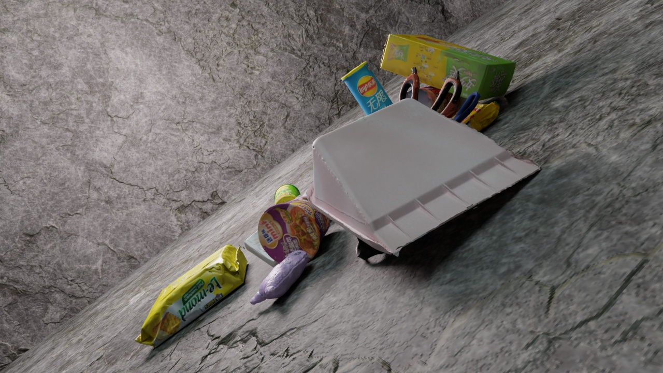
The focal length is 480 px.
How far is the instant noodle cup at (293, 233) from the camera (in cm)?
82.2
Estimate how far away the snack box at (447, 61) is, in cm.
91.6
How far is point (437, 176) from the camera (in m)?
0.56
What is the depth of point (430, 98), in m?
0.91
